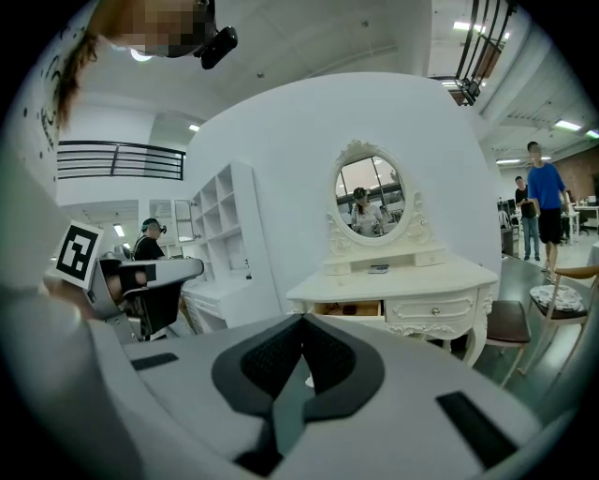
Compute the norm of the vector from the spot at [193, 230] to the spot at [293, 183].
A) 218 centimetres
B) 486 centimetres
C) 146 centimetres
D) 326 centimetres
C

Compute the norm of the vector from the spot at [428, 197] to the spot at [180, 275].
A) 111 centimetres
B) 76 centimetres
A

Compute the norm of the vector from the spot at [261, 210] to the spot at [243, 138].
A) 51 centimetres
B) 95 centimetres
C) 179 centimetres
B

